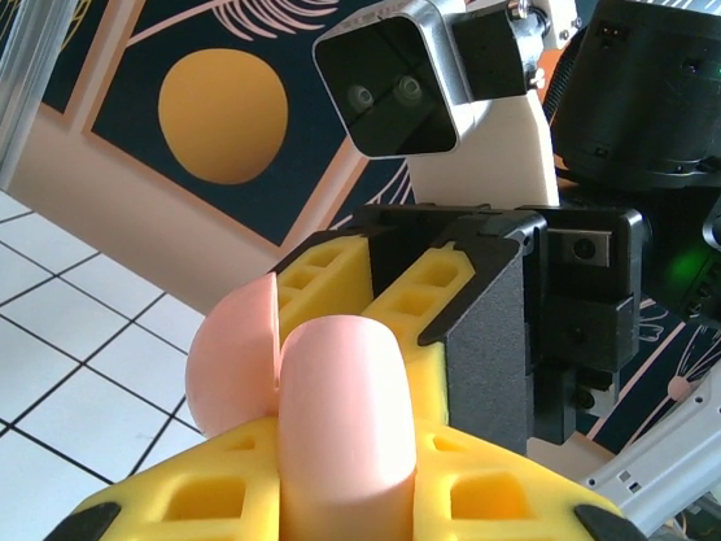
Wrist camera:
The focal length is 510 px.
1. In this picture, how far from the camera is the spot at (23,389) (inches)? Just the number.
16.7
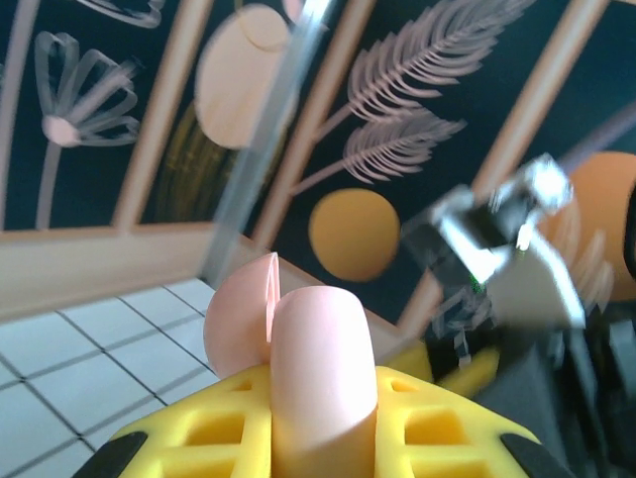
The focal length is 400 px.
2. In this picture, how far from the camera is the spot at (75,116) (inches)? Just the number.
19.1
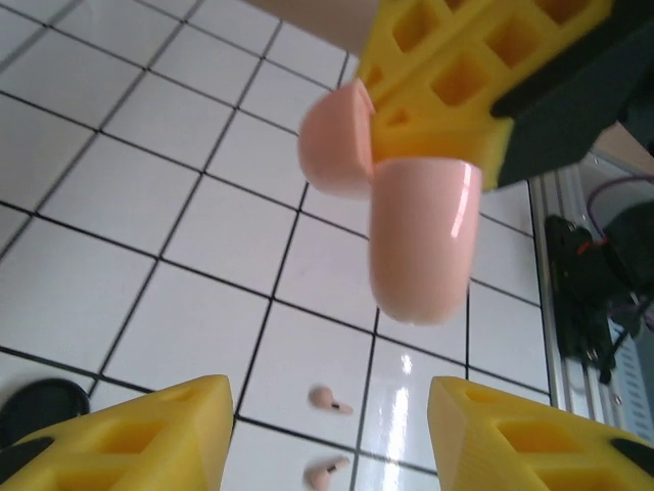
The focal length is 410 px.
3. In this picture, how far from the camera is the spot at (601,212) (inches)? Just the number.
24.3
